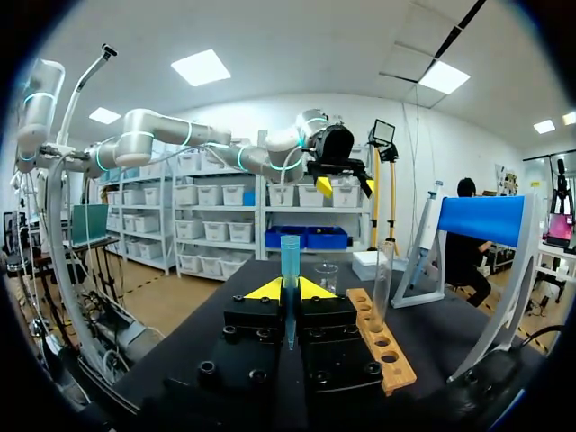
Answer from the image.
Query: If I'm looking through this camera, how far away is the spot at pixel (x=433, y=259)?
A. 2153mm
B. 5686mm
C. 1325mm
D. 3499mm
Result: A
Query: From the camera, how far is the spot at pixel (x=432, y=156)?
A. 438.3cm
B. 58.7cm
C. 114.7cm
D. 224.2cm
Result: D
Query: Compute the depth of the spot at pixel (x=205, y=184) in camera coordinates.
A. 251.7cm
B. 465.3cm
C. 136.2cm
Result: A
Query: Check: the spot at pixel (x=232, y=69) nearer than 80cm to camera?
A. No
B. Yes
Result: A
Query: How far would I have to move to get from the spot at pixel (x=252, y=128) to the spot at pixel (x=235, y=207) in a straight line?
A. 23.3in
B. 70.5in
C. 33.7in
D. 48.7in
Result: D
